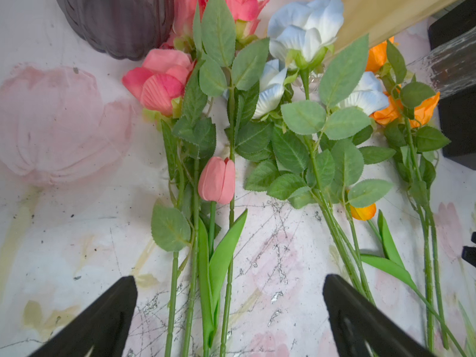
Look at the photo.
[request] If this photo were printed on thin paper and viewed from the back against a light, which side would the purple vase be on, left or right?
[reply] right
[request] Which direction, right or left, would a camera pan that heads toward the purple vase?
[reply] left
